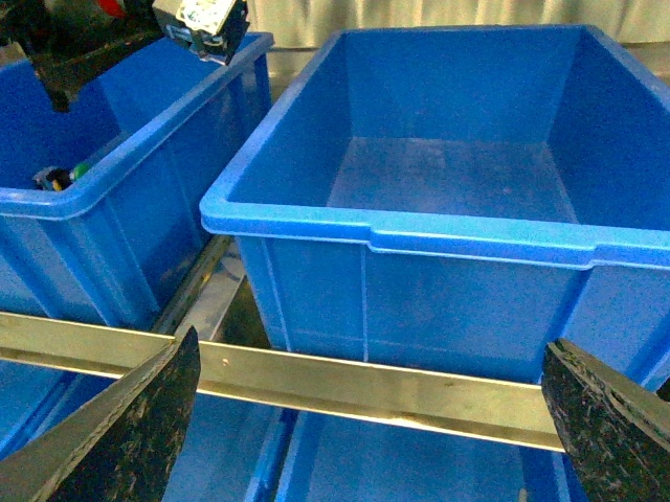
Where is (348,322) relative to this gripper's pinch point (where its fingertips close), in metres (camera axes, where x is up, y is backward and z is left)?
(-0.033, -0.235, -0.003)

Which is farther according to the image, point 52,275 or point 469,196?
point 469,196

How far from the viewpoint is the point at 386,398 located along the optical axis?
1.136ft

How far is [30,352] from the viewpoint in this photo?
424 mm

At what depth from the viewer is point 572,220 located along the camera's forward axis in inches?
20.37

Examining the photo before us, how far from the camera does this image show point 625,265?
0.749ft

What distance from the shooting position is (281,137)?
1.298ft

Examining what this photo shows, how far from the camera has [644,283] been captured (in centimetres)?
24.5

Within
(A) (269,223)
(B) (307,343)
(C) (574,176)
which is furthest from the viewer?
(C) (574,176)

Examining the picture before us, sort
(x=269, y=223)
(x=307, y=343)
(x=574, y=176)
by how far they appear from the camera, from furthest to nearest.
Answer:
(x=574, y=176) > (x=307, y=343) > (x=269, y=223)

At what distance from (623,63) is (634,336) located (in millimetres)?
328

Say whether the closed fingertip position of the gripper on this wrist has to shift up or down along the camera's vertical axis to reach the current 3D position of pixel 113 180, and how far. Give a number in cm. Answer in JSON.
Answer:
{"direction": "up", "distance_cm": 8.3}

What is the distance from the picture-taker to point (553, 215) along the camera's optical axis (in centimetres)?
53.1

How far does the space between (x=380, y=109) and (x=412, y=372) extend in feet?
1.661

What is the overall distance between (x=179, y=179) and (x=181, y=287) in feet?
0.380

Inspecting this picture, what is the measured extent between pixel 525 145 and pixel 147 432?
0.718m

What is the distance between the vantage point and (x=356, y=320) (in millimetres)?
330

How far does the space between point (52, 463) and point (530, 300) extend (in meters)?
0.269

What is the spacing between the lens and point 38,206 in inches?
12.05

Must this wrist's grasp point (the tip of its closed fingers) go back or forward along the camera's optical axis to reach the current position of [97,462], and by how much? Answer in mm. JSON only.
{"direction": "back", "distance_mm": 35}

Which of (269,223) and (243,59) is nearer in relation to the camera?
(269,223)

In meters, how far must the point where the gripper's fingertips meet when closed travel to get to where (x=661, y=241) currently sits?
0.209

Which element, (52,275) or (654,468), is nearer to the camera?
(654,468)

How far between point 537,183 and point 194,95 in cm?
46.6

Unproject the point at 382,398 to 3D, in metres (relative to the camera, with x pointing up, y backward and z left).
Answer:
(-0.121, -0.347, -0.040)

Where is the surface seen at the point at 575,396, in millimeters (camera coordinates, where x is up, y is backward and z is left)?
(-30, -86, -50)

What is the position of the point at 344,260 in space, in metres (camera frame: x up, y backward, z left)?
(-0.005, -0.283, -0.007)
